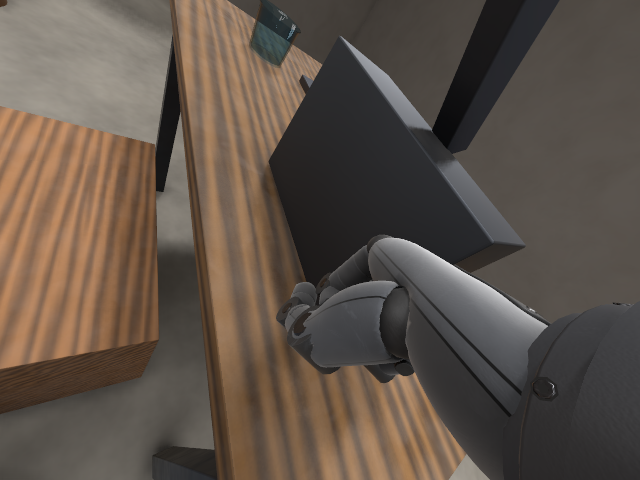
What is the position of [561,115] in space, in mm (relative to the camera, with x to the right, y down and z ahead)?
(1790, -923, 1761)

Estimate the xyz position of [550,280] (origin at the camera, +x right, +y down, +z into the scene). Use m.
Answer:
(1.716, 0.302, 1.770)

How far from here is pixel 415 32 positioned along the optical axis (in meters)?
2.701

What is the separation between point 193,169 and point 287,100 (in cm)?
34.9

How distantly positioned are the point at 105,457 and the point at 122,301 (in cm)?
48.6

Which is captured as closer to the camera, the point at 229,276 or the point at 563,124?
the point at 229,276

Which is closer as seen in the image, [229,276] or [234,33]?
[229,276]

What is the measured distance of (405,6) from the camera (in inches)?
110.82

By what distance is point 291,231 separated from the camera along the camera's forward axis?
1.003 feet

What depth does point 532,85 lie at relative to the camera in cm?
189.6

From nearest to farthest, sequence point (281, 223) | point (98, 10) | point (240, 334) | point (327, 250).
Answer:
point (240, 334), point (327, 250), point (281, 223), point (98, 10)

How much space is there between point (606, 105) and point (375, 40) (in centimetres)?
260.9

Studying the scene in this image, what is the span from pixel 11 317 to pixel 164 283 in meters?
0.539

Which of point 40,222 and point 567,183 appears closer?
point 40,222

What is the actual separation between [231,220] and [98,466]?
31.35 inches

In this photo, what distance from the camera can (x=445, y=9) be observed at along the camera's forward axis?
2451 millimetres

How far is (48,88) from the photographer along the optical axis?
1044 mm

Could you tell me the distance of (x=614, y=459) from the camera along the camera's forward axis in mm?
31

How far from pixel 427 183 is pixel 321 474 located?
0.234 metres

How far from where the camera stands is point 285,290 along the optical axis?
0.255 meters

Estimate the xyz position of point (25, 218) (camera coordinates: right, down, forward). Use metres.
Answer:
(-0.535, -0.039, 0.432)

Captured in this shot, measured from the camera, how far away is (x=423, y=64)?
2.611 m

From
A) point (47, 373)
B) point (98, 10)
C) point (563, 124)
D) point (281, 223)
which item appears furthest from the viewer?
point (563, 124)
